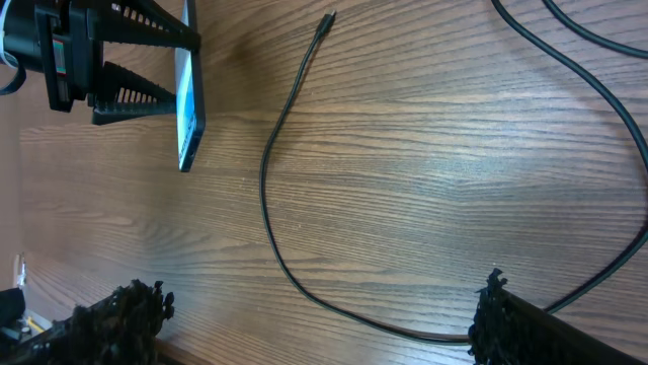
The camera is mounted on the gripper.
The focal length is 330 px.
### Side offset from my fingertips to the phone in inches? Answer in a sentence.
The sideways correction needed to align the end effector with the phone is 4 inches left.

### Going 3 inches along the direction the fingers point: short of the phone still?
Yep

